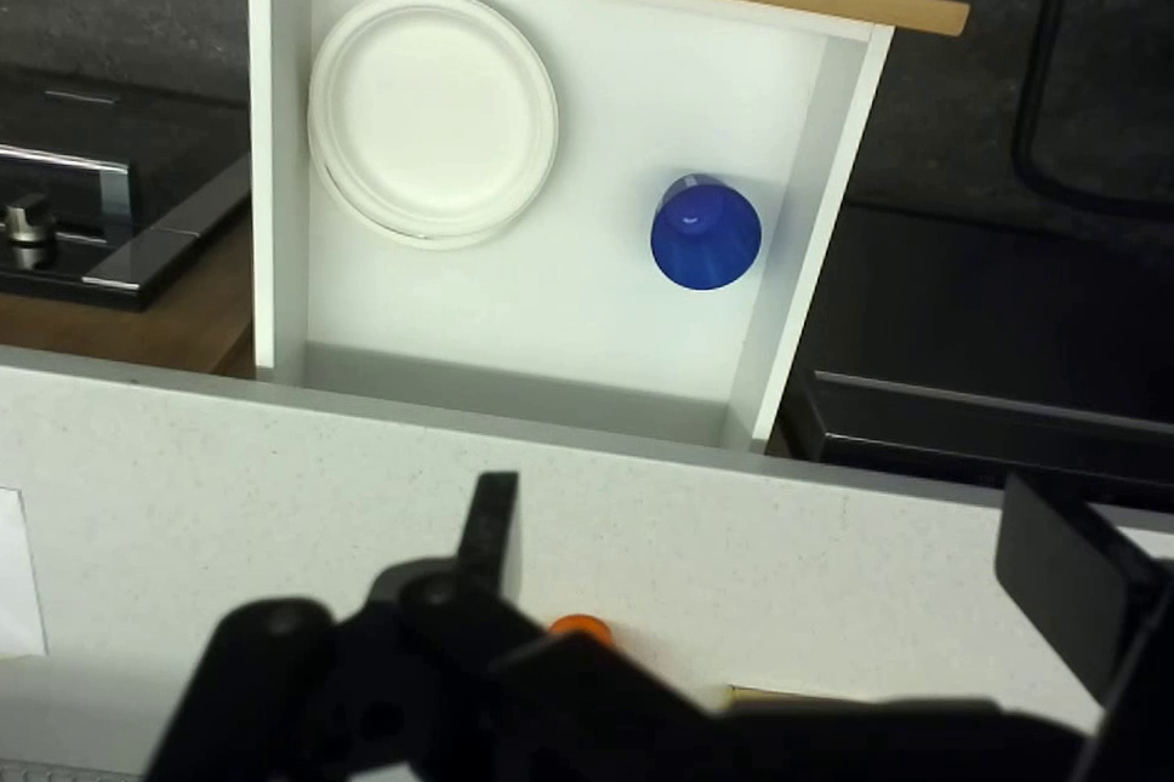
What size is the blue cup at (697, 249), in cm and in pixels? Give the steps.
Actual span: about 7.6 cm
Edge pixels: (680, 285), (730, 186)
Span in pixels = sqrt((730 - 680)^2 + (285 - 186)^2) = 111 px
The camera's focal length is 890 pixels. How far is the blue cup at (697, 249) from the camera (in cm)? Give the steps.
Distance from the camera = focal length * actual span / span in pixels = 890 * 7.6 / 111 = 60.9 cm
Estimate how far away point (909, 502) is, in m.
0.62
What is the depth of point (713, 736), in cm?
8.2
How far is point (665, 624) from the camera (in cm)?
67.9
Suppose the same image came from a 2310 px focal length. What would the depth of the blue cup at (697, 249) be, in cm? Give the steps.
Distance from the camera = focal length * actual span / span in pixels = 2310 * 7.6 / 111 = 158.2 cm
